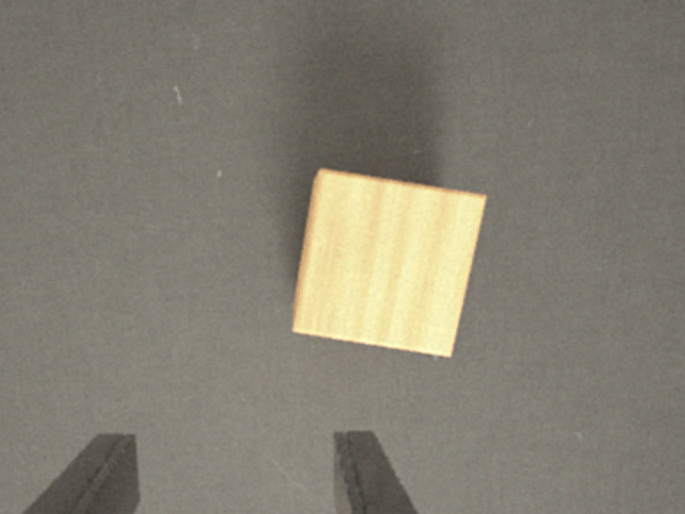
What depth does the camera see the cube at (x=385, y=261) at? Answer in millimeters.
163 millimeters.
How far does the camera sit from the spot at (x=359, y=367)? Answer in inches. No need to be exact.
9 inches.
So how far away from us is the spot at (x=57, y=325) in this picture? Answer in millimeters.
203 millimeters.
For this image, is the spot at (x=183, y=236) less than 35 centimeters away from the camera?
Yes.
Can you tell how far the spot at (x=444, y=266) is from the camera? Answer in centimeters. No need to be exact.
16 centimeters.
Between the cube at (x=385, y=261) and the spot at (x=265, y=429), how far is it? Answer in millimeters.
99 millimeters.
